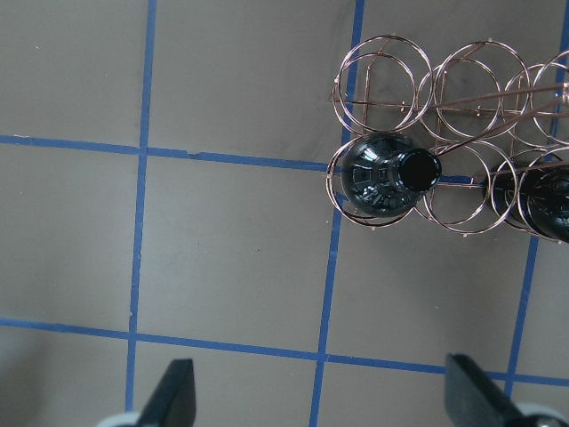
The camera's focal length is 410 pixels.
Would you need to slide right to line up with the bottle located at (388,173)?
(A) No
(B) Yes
B
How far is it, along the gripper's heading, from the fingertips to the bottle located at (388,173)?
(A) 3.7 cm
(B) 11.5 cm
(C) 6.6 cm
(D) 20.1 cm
B
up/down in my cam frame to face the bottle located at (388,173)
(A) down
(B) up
B
